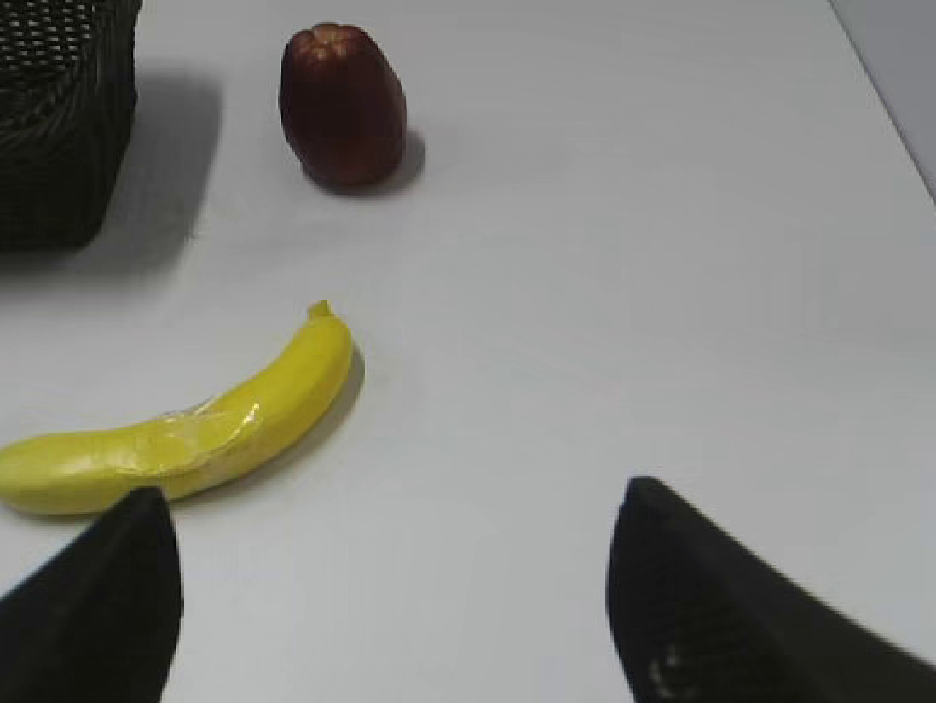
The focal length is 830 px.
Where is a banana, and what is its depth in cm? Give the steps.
Position in the image: (184, 453)
Opposite edges: (18, 509), (351, 356)
Apparent span = sqrt((351 - 18)^2 + (509 - 356)^2) = 366 px
True span: about 16.1 cm
Depth = focal length * true span / apparent span = 830 * 16.1 / 366 = 36.5 cm
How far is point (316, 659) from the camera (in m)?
0.336
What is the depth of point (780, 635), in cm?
8.1
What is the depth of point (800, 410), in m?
0.389
